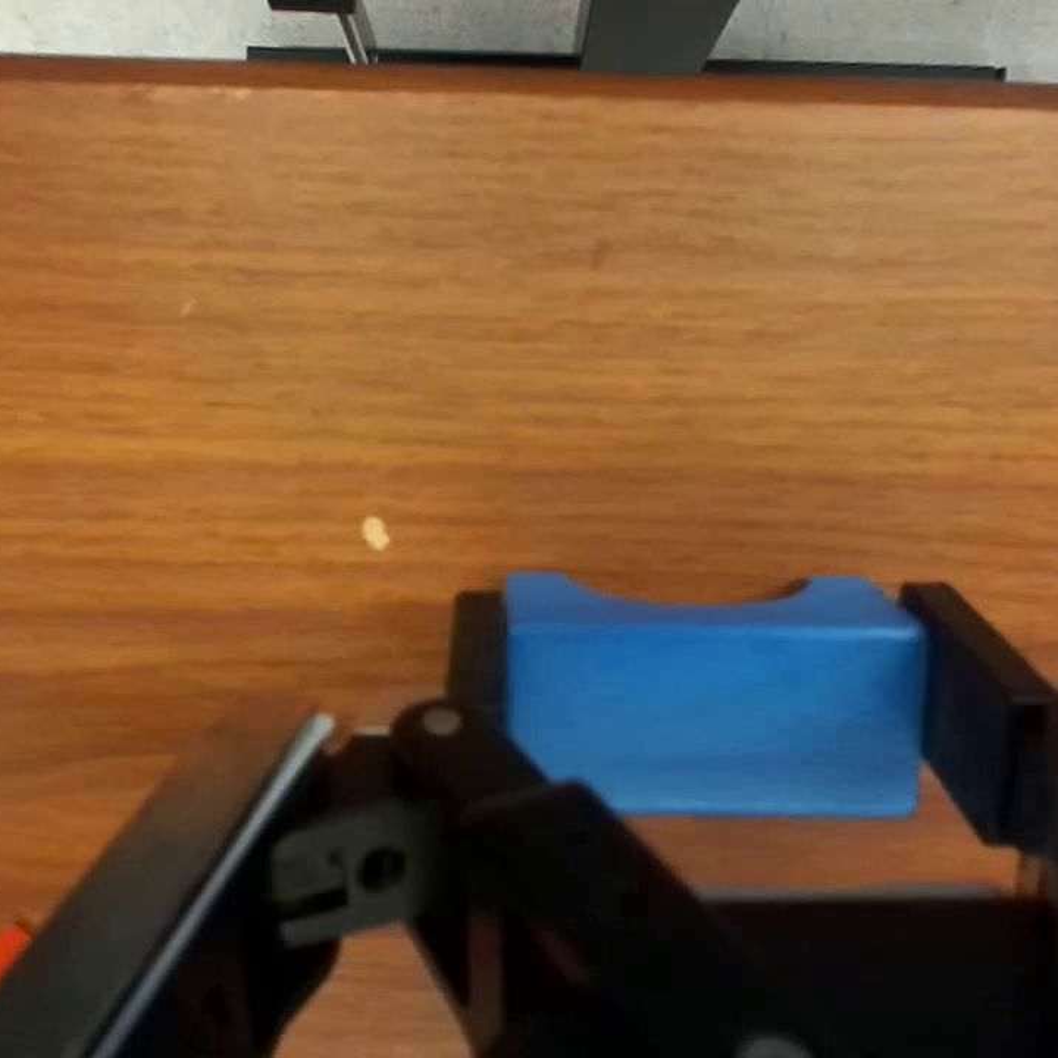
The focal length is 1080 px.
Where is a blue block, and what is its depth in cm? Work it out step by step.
Pixel: (716, 720)
Edge pixels: (713, 816), (716, 606)
Apparent size = √((716 - 713)² + (816 - 606)²) = 210 px
True size ≈ 3.1 cm
Depth = focal length · true size / apparent size = 1080 · 3.1 / 210 = 15.9 cm
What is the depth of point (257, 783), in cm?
10.7
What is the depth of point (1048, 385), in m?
0.175
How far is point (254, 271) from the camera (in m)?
0.174
